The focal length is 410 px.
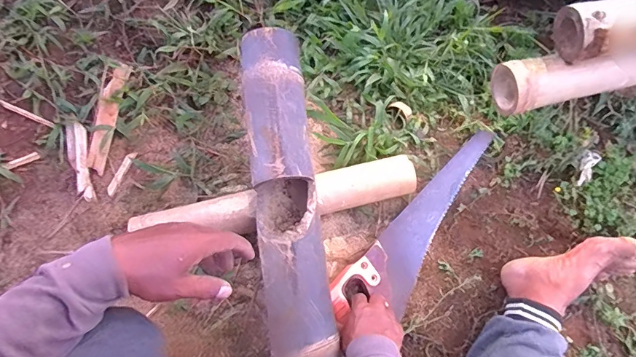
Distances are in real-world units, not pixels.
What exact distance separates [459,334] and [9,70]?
946 millimetres

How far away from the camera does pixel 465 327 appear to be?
703 mm

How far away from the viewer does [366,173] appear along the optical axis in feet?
2.363

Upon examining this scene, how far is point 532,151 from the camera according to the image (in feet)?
2.552

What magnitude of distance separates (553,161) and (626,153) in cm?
15.9

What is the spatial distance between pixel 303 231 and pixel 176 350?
31.2cm

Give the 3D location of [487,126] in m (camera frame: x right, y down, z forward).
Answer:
(0.332, -0.102, 0.783)

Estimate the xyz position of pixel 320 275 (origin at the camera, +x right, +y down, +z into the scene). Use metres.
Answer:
(0.005, 0.140, 0.590)

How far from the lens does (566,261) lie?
26.30 inches

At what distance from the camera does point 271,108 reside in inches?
24.47

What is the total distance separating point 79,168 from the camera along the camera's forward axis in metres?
0.750

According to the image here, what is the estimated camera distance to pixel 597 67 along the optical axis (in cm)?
59.0

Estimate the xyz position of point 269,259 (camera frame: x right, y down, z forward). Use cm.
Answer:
(-7.0, 11.7, 59.3)

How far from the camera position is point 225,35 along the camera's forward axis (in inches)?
32.50

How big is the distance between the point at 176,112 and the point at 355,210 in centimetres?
38.0

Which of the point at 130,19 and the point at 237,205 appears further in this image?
the point at 130,19

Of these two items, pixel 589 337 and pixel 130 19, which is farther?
pixel 130 19

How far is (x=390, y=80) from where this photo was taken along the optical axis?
79.8 cm

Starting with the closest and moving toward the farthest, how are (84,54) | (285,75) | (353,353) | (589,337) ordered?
1. (353,353)
2. (285,75)
3. (589,337)
4. (84,54)

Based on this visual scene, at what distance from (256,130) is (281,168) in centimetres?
7.5

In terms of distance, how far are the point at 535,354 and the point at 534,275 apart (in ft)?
0.459

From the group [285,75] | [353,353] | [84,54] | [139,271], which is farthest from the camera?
[84,54]

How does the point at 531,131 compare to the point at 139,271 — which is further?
the point at 531,131
